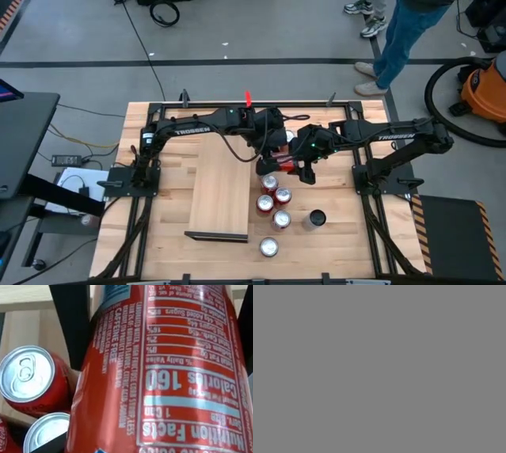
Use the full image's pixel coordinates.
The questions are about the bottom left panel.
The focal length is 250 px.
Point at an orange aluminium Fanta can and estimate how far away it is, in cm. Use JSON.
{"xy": [160, 410], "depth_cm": 6.6}
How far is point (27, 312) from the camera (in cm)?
39.0
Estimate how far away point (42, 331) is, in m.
0.377
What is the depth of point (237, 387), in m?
0.078
